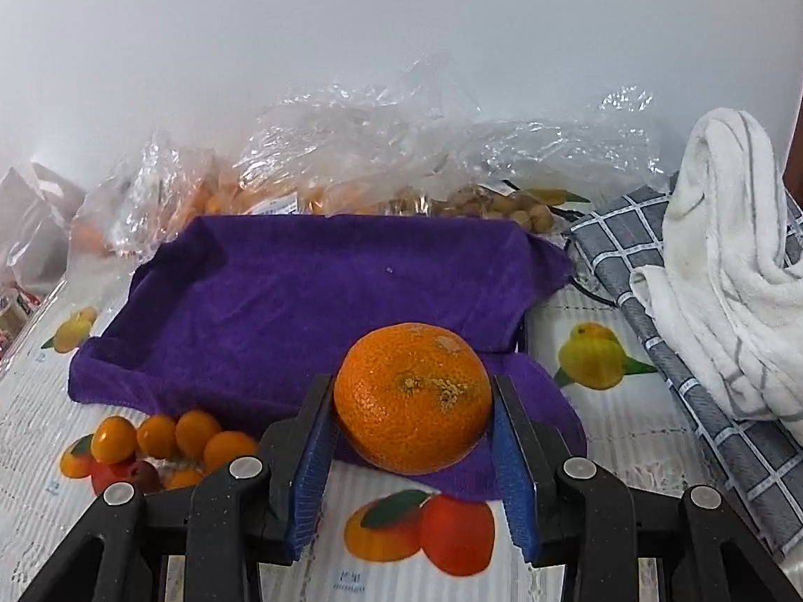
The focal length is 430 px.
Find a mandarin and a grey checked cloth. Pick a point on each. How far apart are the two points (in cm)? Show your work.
Mandarin: pixel (413, 398), depth ≈ 10.0 cm
Grey checked cloth: pixel (616, 233), depth ≈ 33.6 cm
Difference across the image ≈ 18.4 cm
Depth difference = 33.6 − 10.0 = 23.6 cm
Total distance = √(difference across the image² + depth difference²) = √(18.4² + 23.6²) = 29.9 cm
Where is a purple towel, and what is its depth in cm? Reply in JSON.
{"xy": [253, 306], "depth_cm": 35.6}
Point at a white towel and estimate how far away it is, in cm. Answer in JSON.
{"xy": [765, 335], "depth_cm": 20.4}
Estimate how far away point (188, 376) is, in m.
0.299
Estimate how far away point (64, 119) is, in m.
0.496
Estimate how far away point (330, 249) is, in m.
0.401
